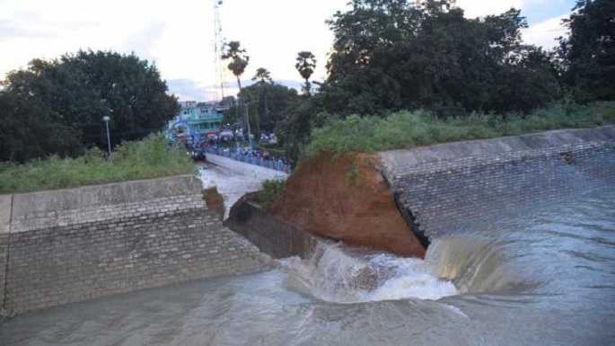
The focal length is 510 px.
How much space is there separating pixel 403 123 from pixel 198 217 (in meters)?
6.04

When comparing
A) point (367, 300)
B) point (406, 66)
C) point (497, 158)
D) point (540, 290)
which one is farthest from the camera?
point (406, 66)

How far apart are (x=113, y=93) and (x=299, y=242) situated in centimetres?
2123

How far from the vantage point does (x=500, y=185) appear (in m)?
12.0

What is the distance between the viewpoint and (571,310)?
6391 mm

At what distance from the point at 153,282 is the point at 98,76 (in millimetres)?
24149

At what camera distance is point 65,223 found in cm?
908

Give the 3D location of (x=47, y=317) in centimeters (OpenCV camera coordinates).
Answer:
(-417, 232, 813)

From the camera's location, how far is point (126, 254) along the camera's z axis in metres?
9.07

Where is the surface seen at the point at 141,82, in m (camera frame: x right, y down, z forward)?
(-9.75, -5.33, 29.81)

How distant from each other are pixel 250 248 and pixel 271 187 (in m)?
4.53

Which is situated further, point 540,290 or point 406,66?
point 406,66

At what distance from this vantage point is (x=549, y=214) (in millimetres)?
10977

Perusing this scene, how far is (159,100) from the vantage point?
30562 millimetres

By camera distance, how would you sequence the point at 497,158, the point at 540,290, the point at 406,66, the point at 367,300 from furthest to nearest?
1. the point at 406,66
2. the point at 497,158
3. the point at 367,300
4. the point at 540,290

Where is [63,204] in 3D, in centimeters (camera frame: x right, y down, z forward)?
(-447, 58, 930)

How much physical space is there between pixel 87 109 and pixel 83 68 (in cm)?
408

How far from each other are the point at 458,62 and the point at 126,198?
14336 mm

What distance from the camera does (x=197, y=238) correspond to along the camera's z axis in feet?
31.2

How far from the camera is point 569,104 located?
789 inches

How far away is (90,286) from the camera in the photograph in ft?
28.7

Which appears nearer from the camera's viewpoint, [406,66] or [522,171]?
[522,171]

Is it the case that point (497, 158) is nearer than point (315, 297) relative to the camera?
No
